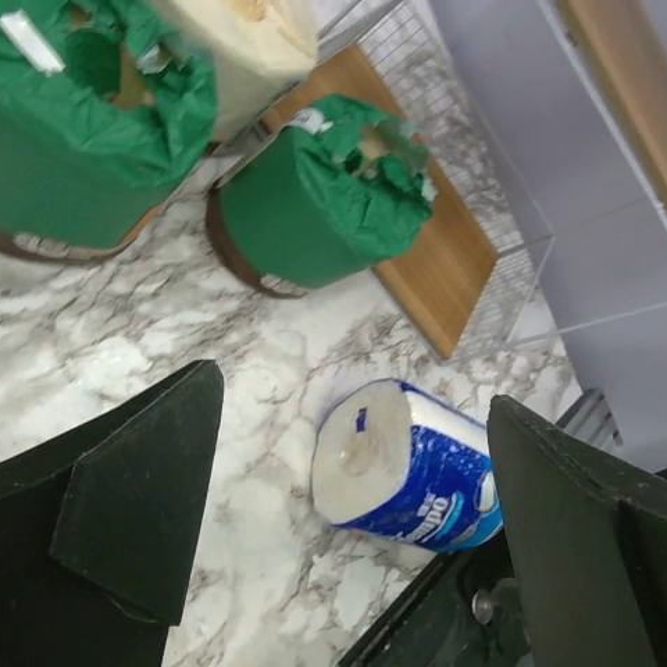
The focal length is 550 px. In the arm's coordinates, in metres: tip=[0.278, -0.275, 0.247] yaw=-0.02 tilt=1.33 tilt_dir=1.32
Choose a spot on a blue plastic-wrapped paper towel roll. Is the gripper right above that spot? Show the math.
Blue plastic-wrapped paper towel roll: at (400, 464)
Where the gripper would land: (86, 479)
Gap right in the picture ~ 0.156 m
Gap up in the picture ~ 0.013 m
Picture right, in the arm's axes = (cos(yaw), sin(yaw)) = (cos(-0.02), sin(-0.02)) = (1.000, -0.020)
Picture up, in the arm's axes = (-sin(yaw), cos(yaw)) = (0.020, 1.000)
Move = gap right * picture right + gap up * picture up = 0.156 * (1.000, -0.020) + 0.013 * (0.020, 1.000) = (0.156, 0.010) m
Target = tip + move = (0.278, -0.275) + (0.156, 0.010) = (0.434, -0.265) m
Distance to move = sqrt(0.156**2 + 0.010**2) = 0.156 m
Lined up (within 0.02 m)? 0.156 >= 0.02, so no
